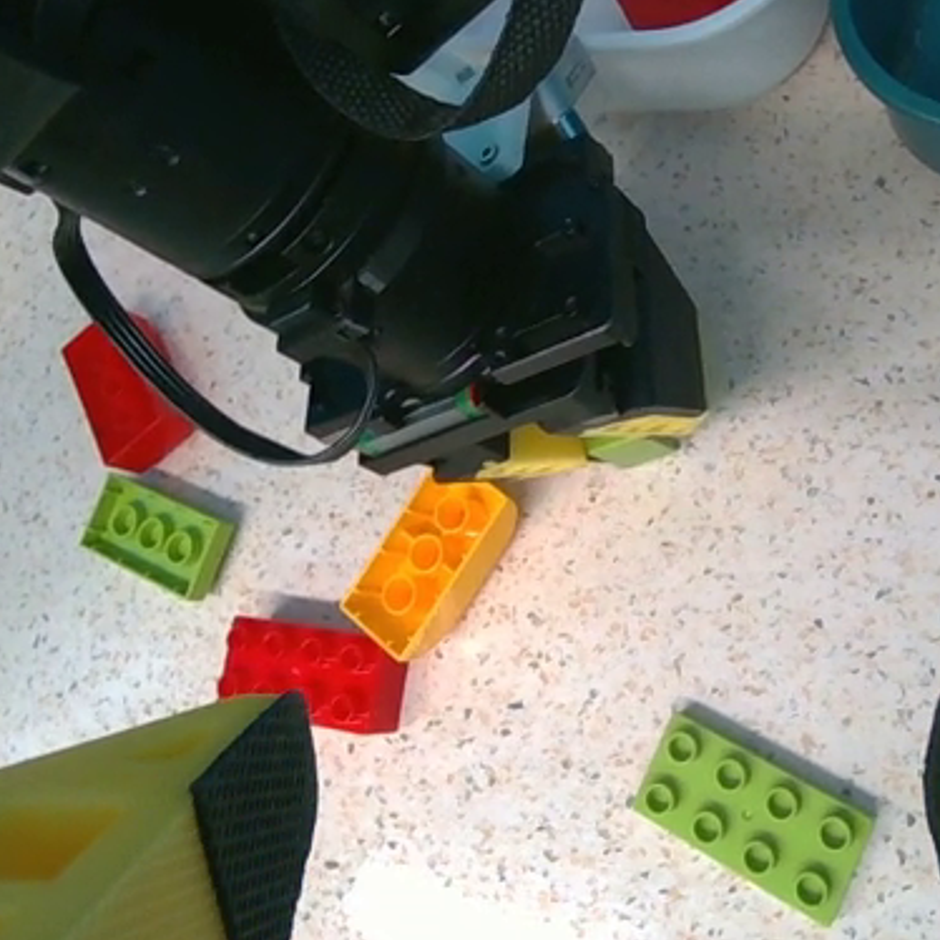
Is the green brick at 710,792 wider than a width of 3 inches? Write 1 for yes and 0 for no. -> 0
To be horizontally centred in the wrist-camera photo, does the green brick at 710,792 need to move right or left? -> left
